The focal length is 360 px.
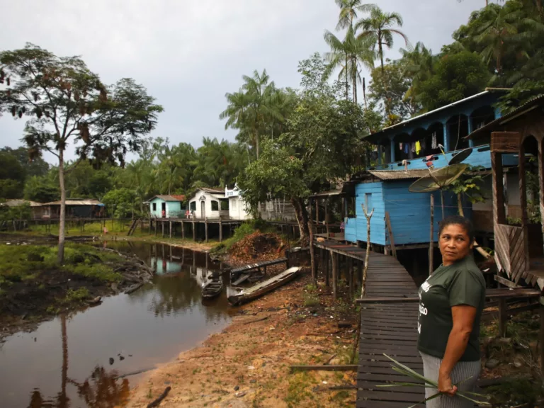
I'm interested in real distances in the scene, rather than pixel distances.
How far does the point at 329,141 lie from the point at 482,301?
17312mm

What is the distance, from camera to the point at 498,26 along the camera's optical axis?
21.4 meters

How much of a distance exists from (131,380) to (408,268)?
10.8 meters

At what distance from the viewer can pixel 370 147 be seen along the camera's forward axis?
22.0 m

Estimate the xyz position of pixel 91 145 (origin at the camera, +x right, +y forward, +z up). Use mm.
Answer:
(-11597, 23078, 3745)

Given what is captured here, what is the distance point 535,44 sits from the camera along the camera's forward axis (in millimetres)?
21594

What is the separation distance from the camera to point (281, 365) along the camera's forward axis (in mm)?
9047

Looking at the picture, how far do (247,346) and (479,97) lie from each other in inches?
515

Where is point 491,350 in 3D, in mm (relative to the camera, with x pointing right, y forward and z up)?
(4437, 7289, -2960)

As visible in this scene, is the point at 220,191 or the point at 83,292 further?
the point at 220,191

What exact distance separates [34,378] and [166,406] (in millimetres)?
4948

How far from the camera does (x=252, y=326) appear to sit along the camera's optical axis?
13.1 meters

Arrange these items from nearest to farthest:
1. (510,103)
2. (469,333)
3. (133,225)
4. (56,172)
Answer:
(469,333) < (510,103) < (133,225) < (56,172)

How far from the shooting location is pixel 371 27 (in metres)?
25.0

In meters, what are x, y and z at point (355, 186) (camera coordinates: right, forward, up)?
(3.63, 15.59, 0.75)

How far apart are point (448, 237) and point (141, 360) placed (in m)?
11.3

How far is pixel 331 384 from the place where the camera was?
725 cm

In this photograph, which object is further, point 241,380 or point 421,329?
point 241,380

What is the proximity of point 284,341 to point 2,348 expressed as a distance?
9.60 metres

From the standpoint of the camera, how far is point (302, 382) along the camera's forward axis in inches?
303

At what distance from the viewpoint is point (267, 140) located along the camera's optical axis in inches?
777

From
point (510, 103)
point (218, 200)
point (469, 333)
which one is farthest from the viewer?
point (218, 200)
